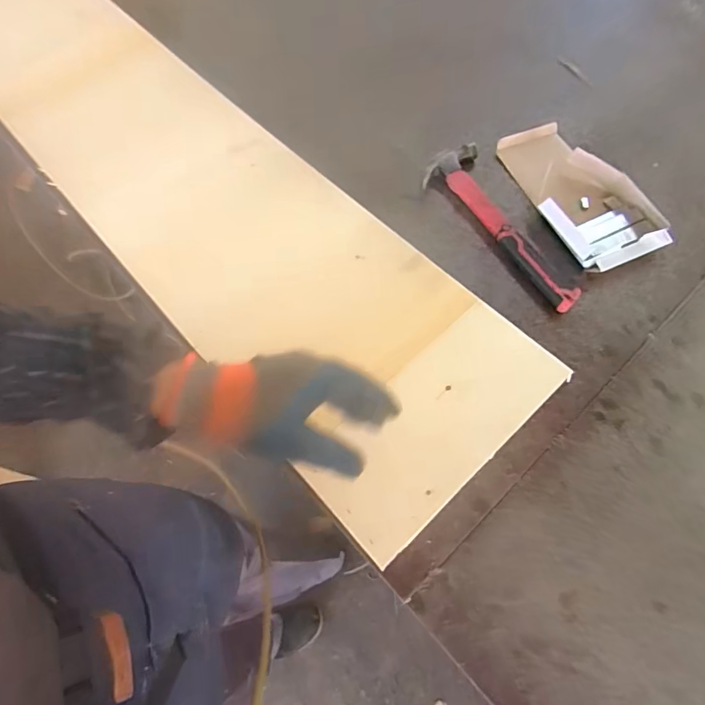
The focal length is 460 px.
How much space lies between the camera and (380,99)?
1322mm

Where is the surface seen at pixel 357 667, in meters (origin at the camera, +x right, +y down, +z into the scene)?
(0.011, 0.762, 1.124)

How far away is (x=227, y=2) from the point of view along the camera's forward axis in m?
1.12

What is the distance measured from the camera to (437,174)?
2.479ft

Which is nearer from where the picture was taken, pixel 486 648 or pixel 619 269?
pixel 486 648

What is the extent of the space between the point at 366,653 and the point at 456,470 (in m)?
0.83

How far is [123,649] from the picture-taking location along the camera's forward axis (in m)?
0.38

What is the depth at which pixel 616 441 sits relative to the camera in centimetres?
57.5

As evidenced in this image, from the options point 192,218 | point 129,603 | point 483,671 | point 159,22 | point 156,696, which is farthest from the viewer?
point 159,22

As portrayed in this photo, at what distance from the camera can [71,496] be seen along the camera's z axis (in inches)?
18.45

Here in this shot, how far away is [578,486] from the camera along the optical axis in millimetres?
556

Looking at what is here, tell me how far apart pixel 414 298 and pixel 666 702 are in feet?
1.71

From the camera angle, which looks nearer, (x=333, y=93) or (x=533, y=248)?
(x=533, y=248)

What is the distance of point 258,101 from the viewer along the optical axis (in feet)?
4.30

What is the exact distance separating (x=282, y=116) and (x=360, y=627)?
1.40 m

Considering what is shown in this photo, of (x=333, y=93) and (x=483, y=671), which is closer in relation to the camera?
(x=483, y=671)

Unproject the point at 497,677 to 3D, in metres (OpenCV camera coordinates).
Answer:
(0.153, 0.342, 0.488)

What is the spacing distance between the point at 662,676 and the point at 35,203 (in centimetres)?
236.2

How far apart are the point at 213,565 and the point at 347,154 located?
1.23 m

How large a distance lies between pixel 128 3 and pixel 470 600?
138.8 cm

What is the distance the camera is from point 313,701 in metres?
1.11

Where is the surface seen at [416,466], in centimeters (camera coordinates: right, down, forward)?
(7.6, 13.6, 55.8)

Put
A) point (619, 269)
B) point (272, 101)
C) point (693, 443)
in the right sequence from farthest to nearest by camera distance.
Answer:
point (272, 101) > point (619, 269) > point (693, 443)
